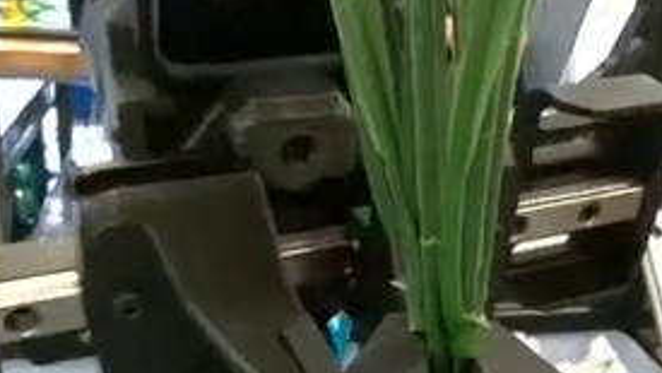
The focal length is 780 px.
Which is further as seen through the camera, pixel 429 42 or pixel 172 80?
pixel 172 80

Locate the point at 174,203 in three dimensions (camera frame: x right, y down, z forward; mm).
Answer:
(-27, 3, 136)

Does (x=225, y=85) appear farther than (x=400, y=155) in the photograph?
Yes

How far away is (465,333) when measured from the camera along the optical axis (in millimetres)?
95

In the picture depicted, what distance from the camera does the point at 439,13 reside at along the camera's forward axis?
89 millimetres

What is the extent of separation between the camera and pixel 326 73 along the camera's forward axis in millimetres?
163

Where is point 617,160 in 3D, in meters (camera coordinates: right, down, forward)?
(0.064, -0.006, 0.172)

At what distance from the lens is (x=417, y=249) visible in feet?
0.316

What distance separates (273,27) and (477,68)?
0.072m

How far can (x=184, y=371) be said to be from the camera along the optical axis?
0.138 meters

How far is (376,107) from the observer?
0.311ft

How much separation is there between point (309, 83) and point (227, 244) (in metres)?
0.043

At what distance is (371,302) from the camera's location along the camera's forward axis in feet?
0.539

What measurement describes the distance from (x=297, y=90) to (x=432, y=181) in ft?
0.241

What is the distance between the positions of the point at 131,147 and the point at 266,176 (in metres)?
0.028

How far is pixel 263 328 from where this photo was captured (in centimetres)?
13.2

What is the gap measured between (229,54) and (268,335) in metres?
0.057

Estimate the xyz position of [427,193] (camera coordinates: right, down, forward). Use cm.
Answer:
(1.2, 0.1, 9.5)

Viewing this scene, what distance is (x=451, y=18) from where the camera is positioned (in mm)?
90
